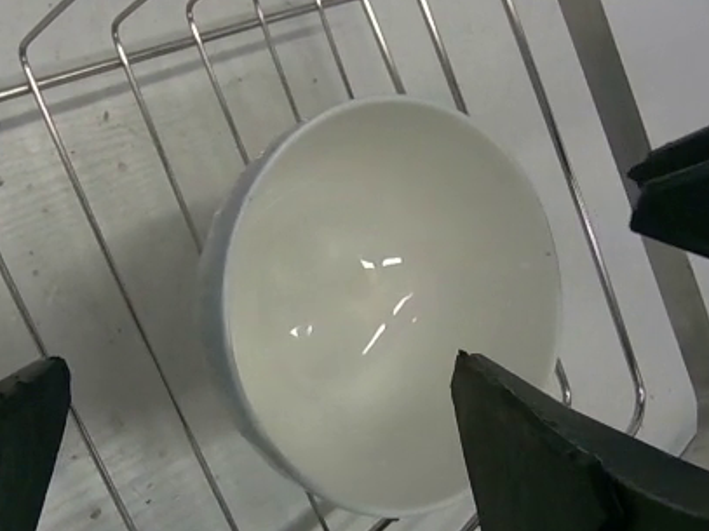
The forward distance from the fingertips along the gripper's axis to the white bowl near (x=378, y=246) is 2.8 inches.
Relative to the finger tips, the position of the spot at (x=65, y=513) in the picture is lower.
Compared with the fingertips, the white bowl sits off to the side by 1.3 inches to the right.
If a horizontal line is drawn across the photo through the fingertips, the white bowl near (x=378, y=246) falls above it.
